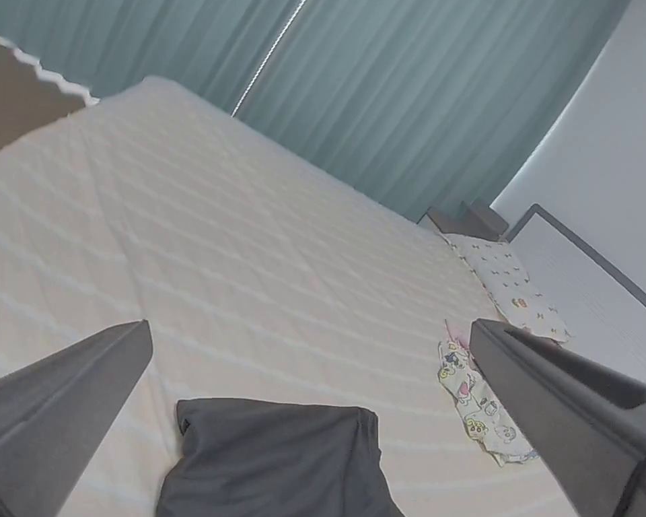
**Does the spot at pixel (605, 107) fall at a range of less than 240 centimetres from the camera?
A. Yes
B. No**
A.

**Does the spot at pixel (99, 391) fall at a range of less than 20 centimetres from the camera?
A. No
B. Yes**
B.

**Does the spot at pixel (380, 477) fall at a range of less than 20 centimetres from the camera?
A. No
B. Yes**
A.

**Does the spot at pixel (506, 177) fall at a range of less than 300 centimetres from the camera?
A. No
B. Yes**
B.

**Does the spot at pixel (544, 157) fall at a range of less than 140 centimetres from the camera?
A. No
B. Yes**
A.

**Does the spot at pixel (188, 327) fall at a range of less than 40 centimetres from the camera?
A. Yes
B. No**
B.

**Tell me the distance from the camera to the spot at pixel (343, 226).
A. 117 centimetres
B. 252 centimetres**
A.

